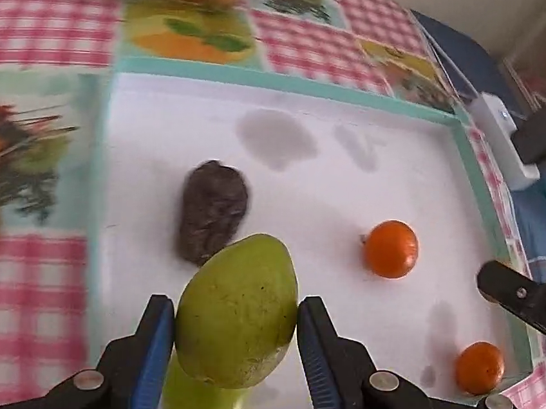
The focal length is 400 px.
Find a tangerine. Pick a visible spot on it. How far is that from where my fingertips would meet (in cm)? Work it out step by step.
Where the fingertips would meet: pixel (230, 303), depth ≈ 13.1 cm
Tangerine: pixel (390, 246), depth ≈ 22.6 cm
Forward = object depth − fingertip depth = 22.6 − 13.1 = 9.5 cm
Right of the fingertips ≈ 9.7 cm
Down from the fingertips ≈ -0.7 cm
Distance = √(forward² + right² + down²) = √(9.5² + 9.7² + (-0.7)²) = 13.6 cm
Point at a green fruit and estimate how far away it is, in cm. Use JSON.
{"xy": [236, 310], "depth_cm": 10.9}
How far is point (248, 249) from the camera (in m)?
0.124
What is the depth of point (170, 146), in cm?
24.3
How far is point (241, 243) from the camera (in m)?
0.128
